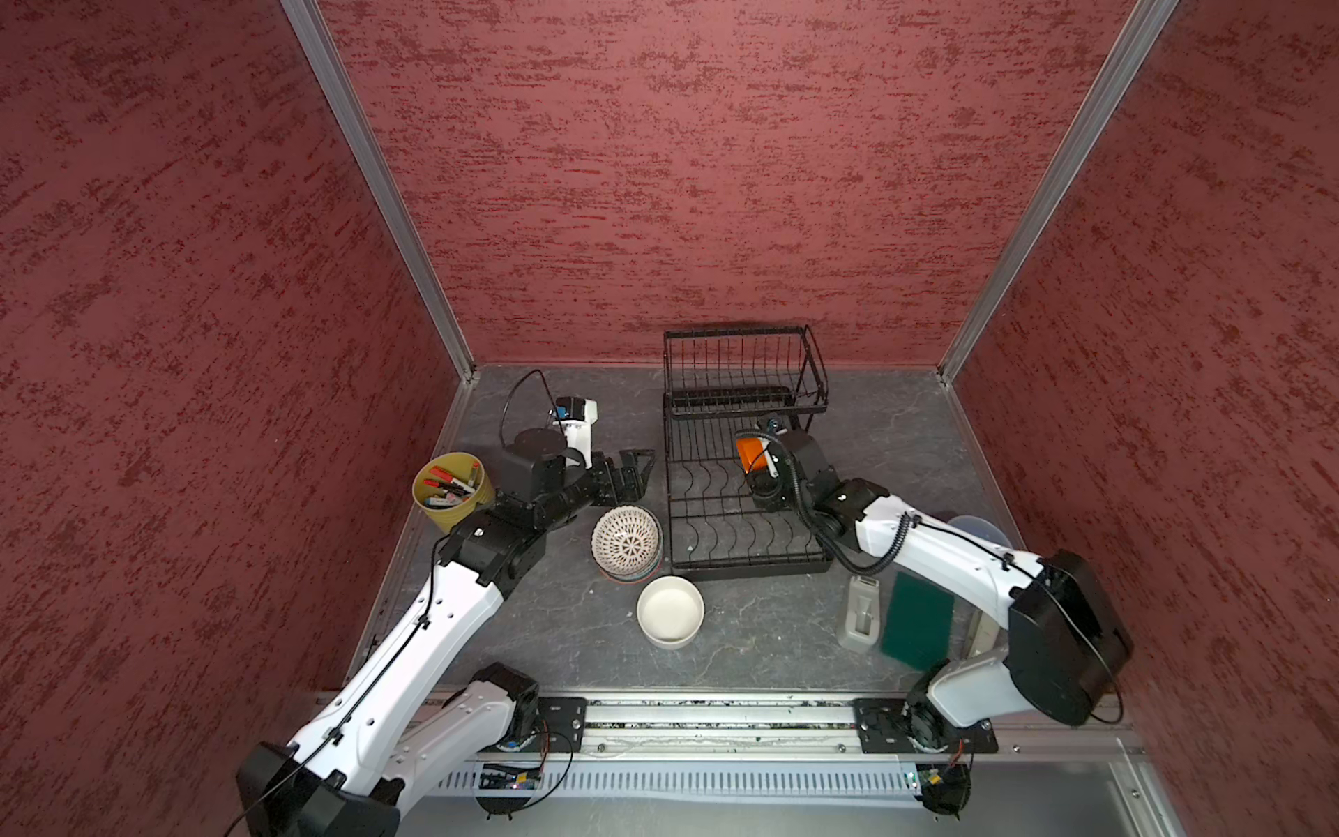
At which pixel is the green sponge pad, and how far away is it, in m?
(918, 626), 0.852 m
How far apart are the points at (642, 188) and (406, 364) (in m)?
0.586
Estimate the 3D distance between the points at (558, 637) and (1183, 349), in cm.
101.0
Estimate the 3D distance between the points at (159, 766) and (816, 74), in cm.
120.6
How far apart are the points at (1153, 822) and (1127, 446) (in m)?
0.515
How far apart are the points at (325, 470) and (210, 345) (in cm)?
25.2
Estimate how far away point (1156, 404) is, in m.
0.725
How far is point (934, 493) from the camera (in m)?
1.021
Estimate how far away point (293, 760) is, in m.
0.383
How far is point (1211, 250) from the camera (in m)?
0.652
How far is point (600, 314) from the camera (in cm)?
115.4
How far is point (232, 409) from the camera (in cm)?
62.5
